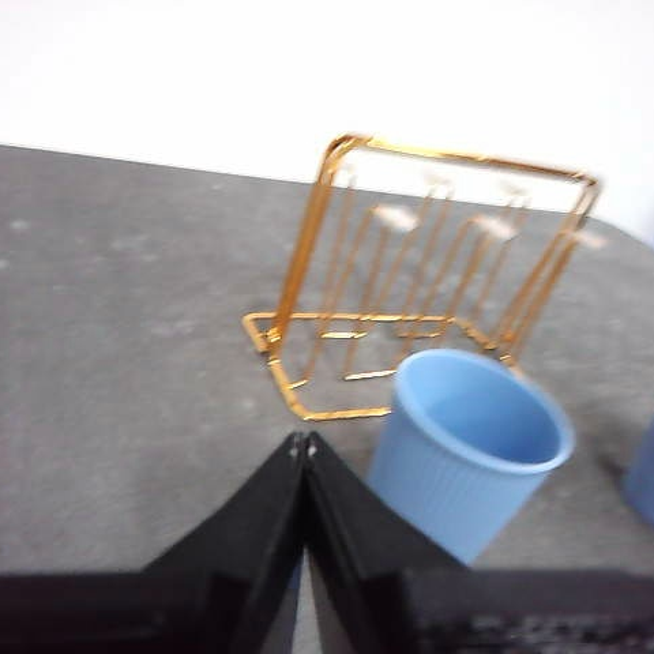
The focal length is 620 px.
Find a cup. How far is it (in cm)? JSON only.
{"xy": [473, 436], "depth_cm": 33.2}
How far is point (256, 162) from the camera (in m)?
0.810
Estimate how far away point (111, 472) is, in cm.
33.7
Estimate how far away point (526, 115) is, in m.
0.919
